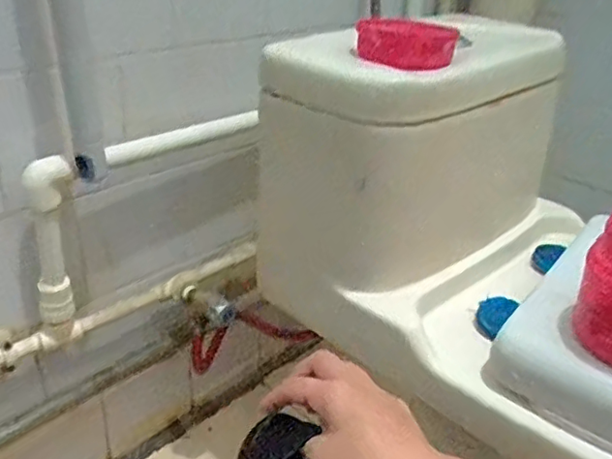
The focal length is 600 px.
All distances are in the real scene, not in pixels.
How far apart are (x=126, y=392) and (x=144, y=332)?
105 millimetres

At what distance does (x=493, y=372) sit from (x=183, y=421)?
0.64 meters

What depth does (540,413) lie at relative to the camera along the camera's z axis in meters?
0.49

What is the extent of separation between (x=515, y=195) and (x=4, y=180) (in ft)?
2.04

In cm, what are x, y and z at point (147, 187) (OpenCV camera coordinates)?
(-19.2, -5.1, 72.4)

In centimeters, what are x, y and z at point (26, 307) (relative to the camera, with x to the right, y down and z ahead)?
(-33.0, 9.2, 70.8)

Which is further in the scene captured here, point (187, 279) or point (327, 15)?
point (327, 15)

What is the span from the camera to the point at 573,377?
47.7 cm

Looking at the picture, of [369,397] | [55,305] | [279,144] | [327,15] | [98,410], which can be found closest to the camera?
[369,397]

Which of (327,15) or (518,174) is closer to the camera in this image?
(518,174)

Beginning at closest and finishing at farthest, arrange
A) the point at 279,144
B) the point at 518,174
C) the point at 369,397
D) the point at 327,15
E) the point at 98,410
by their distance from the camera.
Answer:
the point at 369,397
the point at 279,144
the point at 518,174
the point at 98,410
the point at 327,15

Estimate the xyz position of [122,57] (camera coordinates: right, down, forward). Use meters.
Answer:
(-0.220, -0.206, 0.716)

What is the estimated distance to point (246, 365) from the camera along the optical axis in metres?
1.03

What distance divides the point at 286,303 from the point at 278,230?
0.311 ft

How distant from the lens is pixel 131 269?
2.535ft

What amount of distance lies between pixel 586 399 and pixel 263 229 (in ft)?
1.20

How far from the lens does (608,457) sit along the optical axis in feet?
1.49

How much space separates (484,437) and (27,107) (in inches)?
22.03

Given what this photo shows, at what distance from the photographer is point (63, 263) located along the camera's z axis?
2.226ft

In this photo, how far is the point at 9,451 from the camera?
775 mm

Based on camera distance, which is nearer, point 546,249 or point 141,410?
point 546,249

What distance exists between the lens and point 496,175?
80.5 centimetres

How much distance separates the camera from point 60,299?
68.4 cm
